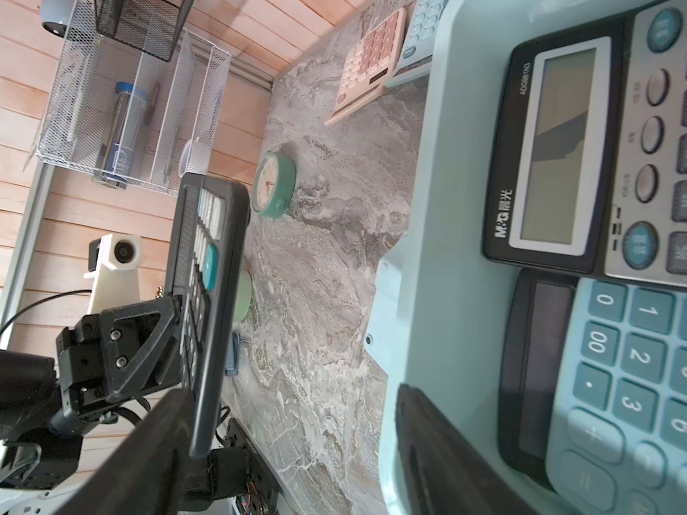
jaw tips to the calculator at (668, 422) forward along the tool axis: 2.9 centimeters.
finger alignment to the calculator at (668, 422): 16.0 centimeters right / 4.9 centimeters down.
